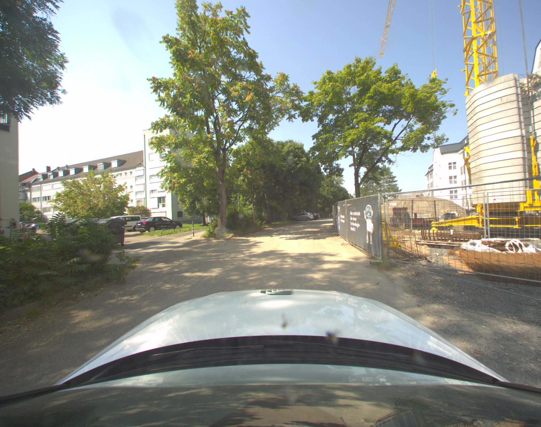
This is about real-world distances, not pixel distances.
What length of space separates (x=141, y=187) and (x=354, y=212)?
156 ft

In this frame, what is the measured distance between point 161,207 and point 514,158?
4658 centimetres

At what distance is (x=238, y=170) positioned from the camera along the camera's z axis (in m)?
16.6

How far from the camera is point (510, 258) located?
4979 millimetres

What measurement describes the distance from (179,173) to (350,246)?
11202 mm

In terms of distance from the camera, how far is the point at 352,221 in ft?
27.2

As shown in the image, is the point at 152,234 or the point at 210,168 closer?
the point at 210,168

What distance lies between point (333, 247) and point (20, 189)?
814 inches

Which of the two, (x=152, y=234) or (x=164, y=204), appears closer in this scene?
(x=152, y=234)

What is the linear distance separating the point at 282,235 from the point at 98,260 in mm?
10002

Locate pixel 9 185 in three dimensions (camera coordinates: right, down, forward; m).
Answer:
(-17.53, -1.78, 13.39)

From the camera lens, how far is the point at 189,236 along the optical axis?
13.8 m

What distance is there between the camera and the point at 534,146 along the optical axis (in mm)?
8087

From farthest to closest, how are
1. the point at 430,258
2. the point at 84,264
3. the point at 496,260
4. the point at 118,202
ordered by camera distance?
the point at 118,202 > the point at 430,258 > the point at 496,260 > the point at 84,264

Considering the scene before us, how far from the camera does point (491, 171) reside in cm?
842

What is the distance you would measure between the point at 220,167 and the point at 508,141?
1345 centimetres

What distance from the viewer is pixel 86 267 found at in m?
3.93

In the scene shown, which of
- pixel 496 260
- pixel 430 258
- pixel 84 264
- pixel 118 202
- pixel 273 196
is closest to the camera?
pixel 84 264

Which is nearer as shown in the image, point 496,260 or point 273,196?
point 496,260

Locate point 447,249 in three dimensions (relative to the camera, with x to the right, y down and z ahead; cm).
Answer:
(659, 139, 769)

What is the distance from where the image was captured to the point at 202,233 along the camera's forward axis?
1602cm

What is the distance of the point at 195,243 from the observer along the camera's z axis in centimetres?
1094

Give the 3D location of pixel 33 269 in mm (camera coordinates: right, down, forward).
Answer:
(-3957, 927, 3330)
